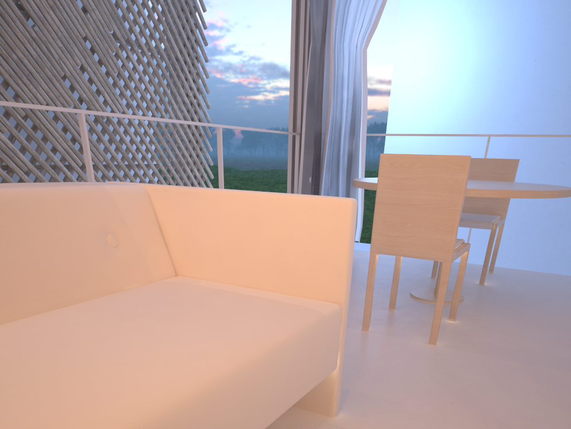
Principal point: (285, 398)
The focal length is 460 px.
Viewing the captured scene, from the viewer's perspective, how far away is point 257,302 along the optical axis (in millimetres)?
663

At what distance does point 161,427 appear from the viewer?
401 mm

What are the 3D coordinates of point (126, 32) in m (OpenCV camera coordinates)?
(-1.07, -2.46, 3.09)

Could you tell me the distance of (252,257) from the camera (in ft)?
2.44

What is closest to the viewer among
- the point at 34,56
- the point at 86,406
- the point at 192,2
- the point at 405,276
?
the point at 86,406

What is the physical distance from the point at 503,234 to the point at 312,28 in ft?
21.4

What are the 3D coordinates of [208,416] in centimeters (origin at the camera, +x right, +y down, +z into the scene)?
(-8, 2, 46)

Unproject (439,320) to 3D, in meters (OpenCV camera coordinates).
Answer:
(0.37, -0.19, 1.09)

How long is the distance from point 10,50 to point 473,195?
269cm

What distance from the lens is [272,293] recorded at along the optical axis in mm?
729

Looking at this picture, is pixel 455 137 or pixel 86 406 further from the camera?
pixel 455 137

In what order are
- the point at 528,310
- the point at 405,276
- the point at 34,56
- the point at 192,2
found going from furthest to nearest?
the point at 192,2 > the point at 34,56 > the point at 405,276 > the point at 528,310

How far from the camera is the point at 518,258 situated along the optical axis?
7233mm

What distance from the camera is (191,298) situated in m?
0.66

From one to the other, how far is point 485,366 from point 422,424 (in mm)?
330

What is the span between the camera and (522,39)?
619 centimetres

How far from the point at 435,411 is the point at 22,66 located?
3.01 meters

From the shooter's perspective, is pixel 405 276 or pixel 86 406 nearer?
pixel 86 406

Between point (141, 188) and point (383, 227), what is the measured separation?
554mm

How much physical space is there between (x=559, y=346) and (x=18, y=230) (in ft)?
3.81

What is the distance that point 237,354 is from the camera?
51cm

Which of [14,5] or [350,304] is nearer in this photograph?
[350,304]

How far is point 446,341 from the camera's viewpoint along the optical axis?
115 cm
